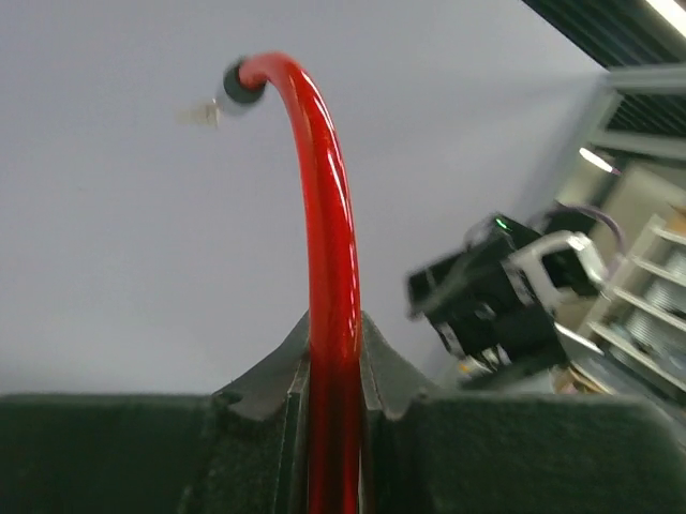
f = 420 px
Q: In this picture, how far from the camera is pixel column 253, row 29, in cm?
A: 59.9 centimeters.
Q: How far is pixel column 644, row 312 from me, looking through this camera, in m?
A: 3.689 meters from the camera.
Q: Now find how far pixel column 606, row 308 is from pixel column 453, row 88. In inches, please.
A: approx 161.0 inches
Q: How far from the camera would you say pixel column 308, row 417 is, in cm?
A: I'd estimate 9.1 centimeters.
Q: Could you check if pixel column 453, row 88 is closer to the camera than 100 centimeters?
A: Yes
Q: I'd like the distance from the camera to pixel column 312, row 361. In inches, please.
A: Roughly 3.9 inches.
